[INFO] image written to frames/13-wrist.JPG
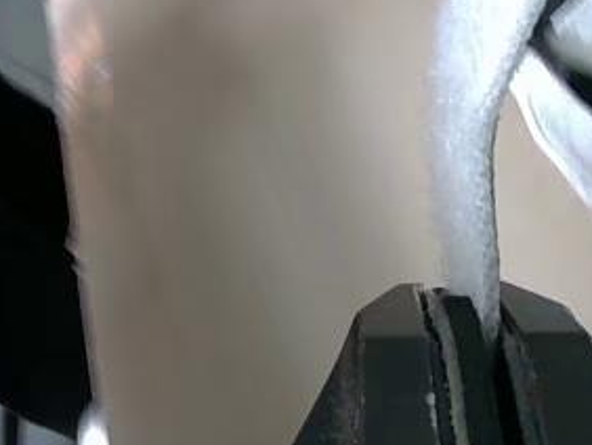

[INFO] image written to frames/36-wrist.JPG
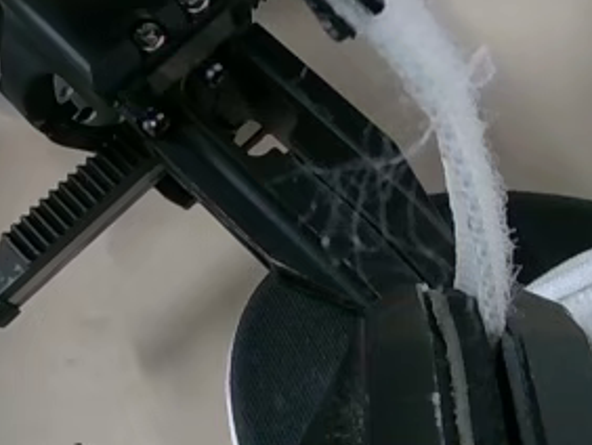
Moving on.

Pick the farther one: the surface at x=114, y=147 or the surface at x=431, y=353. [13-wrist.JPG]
the surface at x=114, y=147

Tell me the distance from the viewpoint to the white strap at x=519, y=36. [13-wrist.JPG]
approx. 0.073 m

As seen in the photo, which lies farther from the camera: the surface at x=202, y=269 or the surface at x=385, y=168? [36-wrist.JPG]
the surface at x=202, y=269

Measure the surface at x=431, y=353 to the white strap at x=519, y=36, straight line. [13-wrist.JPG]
approx. 0.029 m

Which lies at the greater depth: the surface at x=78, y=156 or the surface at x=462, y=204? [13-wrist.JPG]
the surface at x=78, y=156

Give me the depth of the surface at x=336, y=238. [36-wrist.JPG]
approx. 0.138 m

